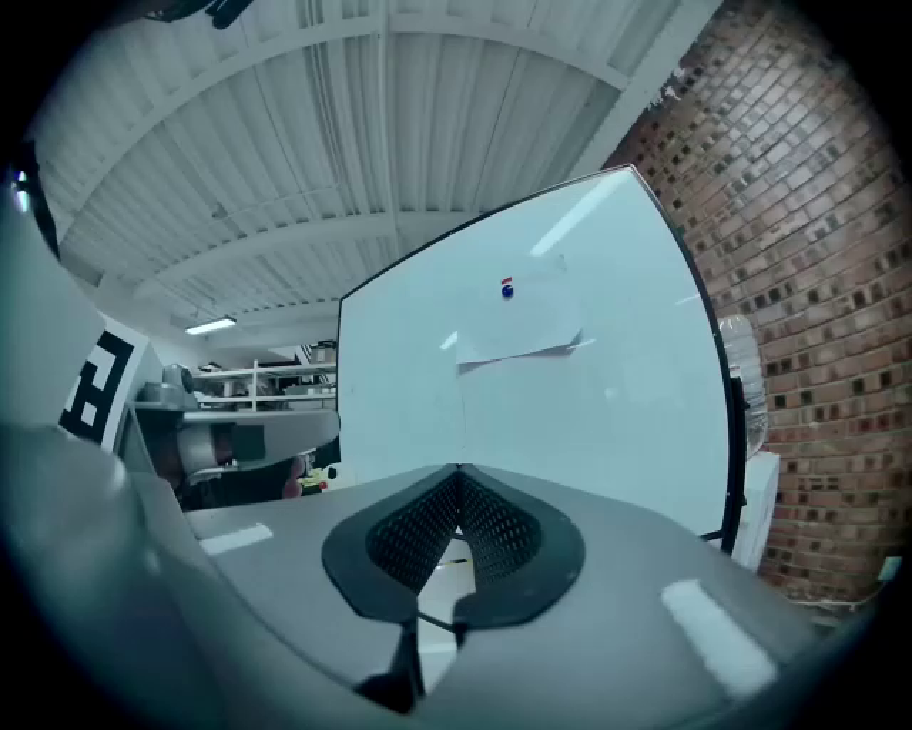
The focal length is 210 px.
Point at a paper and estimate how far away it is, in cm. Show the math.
Pixel: (543, 318)
Endpoints: (459, 326), (579, 306)
Span in pixels = √((579 − 459)² + (326 − 306)²) = 122 px
Actual span ≈ 27.8 cm
Distance from the camera = focal length × actual span ÷ span in pixels = 210 × 27.8 ÷ 122 = 47.9 cm
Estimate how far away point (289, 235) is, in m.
1.395
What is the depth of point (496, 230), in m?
0.510
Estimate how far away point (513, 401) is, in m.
0.452
